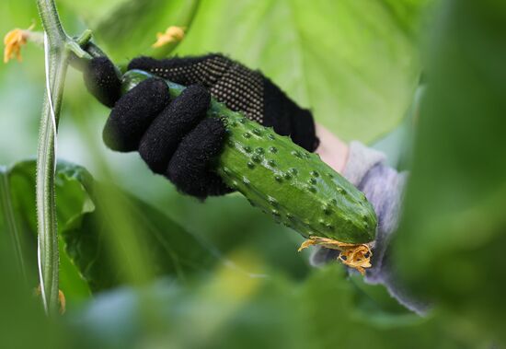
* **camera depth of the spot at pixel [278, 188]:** 50.3cm
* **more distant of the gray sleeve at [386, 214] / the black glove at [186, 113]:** the gray sleeve
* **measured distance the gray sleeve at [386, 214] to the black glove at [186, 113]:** 14.7cm
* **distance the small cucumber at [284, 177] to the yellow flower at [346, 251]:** 4.7cm
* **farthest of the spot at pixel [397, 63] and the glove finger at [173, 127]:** the spot at pixel [397, 63]
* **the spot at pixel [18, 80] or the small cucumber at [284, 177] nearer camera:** the small cucumber at [284, 177]
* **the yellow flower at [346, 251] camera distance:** 51.3cm
